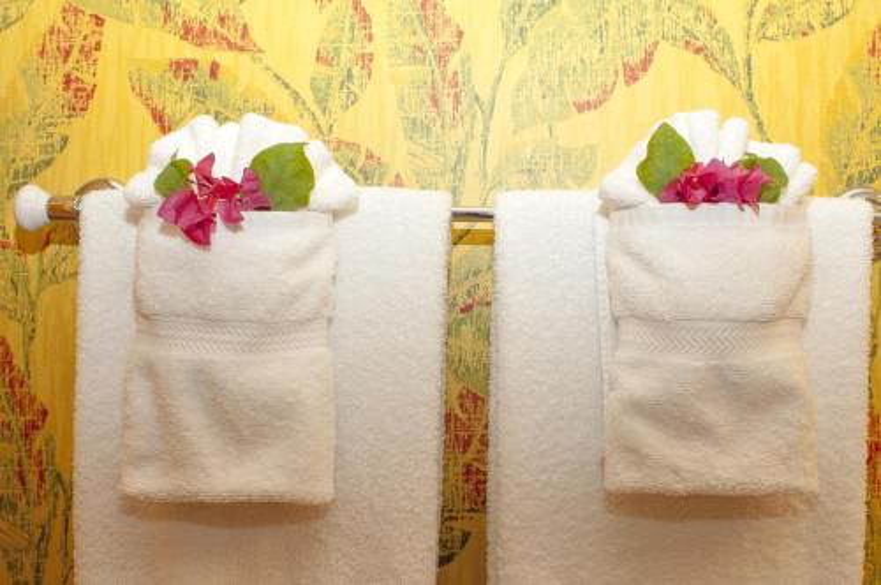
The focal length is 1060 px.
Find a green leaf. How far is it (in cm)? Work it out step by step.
Position in the image: (665, 159)
Edges: (649, 191), (677, 133)
Size in the image = sqrt((677 - 649)^2 + (191 - 133)^2) = 64 px
Actual size: about 5.8 cm
Depth = focal length * actual size / size in the image = 1060 * 5.8 / 64 = 96.1 cm
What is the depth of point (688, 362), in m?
0.926
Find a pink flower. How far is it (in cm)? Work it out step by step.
Position in the image: (212, 201)
Edges: (162, 217), (259, 185)
Size in the image = sqrt((259 - 162)^2 + (217 - 185)^2) = 102 px
Actual size: about 9.1 cm
Depth = focal length * actual size / size in the image = 1060 * 9.1 / 102 = 94.6 cm
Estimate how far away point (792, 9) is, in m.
1.122
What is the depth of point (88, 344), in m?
1.017
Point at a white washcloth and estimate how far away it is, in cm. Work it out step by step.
Position in the image: (709, 353)
Edges: (705, 208), (712, 494)
Size in the image = sqrt((712 - 705)^2 + (494 - 208)^2) = 286 px
Actual size: about 25.2 cm
Depth = focal length * actual size / size in the image = 1060 * 25.2 / 286 = 93.4 cm
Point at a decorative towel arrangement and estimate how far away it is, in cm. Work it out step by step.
Position in the image: (231, 319)
Edges: (228, 499), (249, 115)
Size in the image = sqrt((249 - 228)^2 + (499 - 115)^2) = 385 px
Actual size: about 34.5 cm
Depth = focal length * actual size / size in the image = 1060 * 34.5 / 385 = 95.0 cm
